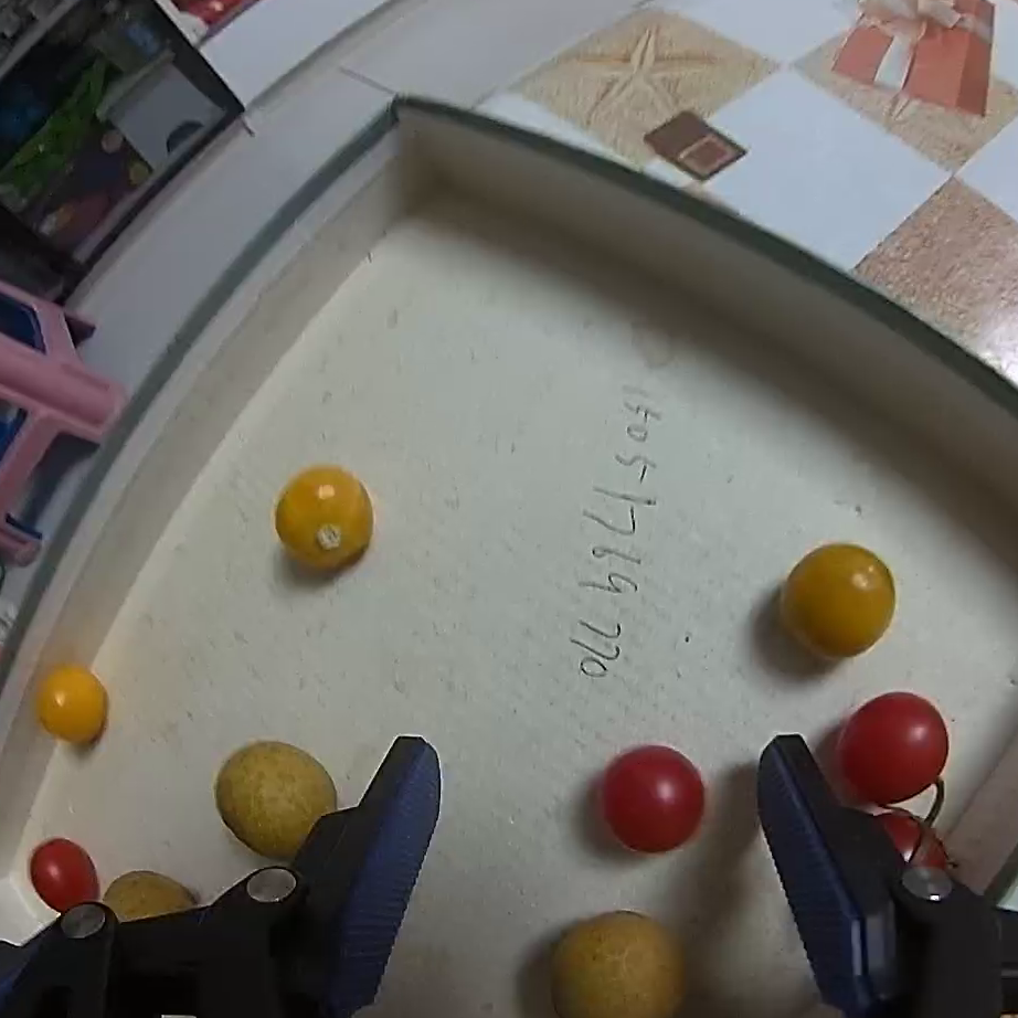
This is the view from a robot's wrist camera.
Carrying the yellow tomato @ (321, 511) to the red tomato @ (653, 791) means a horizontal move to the right in the frame.
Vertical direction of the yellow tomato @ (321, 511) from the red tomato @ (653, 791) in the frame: up
